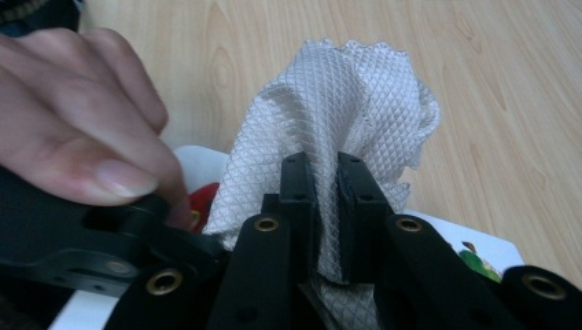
The photo places the white cloth at <330, 117> at a depth of 3.9 in.
Given the point at <459, 257> and the point at <467, 46>, the farther one from the lens is the point at <467, 46>.
The point at <77, 190> sits 2.9 in from the camera.
From where the picture was taken, the point at <52, 278> is about 3.1 in away.
